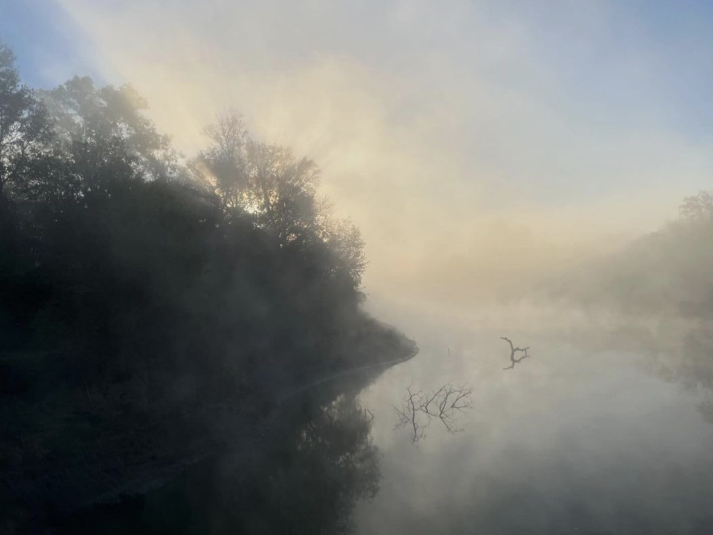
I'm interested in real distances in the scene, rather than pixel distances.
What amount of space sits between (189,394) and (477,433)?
18.6m

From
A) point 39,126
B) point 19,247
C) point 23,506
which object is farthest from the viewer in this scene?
point 39,126

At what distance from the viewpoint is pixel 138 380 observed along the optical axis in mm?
26662

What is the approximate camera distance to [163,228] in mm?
27838

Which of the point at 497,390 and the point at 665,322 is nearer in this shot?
the point at 497,390

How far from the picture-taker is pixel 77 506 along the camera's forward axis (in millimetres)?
20240

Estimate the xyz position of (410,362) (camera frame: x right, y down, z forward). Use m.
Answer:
(6.34, 11.23, 53.21)

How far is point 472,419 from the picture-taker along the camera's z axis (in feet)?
102

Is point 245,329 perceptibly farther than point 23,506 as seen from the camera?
Yes

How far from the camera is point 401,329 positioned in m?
73.2

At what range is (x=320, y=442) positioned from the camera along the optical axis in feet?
98.5

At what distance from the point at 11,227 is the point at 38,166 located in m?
6.62

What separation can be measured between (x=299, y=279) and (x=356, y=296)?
10319mm

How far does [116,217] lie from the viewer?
25349 millimetres

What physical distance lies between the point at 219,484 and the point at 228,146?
116ft

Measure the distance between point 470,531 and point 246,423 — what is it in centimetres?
1787

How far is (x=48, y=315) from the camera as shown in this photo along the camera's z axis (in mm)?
23590

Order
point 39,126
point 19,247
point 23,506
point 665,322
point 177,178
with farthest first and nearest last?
point 665,322, point 177,178, point 39,126, point 19,247, point 23,506

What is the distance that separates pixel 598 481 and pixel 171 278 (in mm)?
25496

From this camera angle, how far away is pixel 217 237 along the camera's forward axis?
38058mm

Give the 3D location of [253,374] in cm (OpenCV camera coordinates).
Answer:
(-831, 864, 3625)

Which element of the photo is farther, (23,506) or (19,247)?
(19,247)

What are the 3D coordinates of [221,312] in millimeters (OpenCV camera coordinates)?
(-10678, 3547, 35435)
